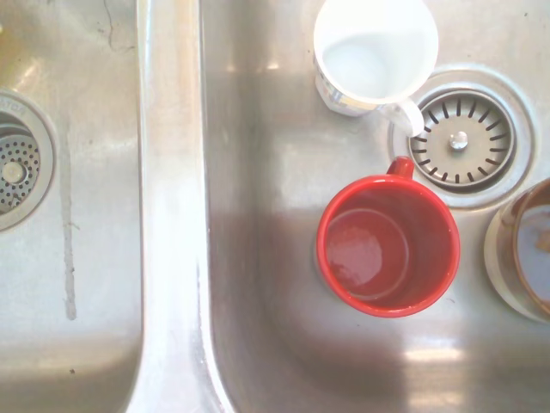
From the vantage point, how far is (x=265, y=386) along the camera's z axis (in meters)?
0.286

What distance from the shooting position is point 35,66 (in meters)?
0.443

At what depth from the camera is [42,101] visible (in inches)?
17.35

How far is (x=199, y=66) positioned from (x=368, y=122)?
8.91 inches

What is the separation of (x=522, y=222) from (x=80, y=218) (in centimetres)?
36.4

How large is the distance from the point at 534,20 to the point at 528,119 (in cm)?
8.5

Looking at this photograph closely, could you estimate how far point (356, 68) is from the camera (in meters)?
0.419

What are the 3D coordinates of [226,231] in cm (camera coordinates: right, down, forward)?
(-3.0, 1.2, 28.0)

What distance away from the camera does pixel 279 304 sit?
42.2 cm

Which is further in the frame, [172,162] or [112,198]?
[112,198]

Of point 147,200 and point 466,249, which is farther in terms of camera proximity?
point 466,249

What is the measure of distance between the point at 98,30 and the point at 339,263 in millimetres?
285

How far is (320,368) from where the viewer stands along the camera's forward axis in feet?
1.341

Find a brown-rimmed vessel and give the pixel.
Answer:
(521, 250)

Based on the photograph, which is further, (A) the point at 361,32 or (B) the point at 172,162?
(A) the point at 361,32

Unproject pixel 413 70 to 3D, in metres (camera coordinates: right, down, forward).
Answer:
(0.095, -0.100, 0.375)

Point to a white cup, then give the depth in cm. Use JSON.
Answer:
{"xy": [375, 51], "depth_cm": 40.6}

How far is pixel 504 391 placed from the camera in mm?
401

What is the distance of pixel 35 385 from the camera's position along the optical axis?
0.420 metres

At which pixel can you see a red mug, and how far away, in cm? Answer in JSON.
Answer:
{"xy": [389, 250], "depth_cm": 42.6}
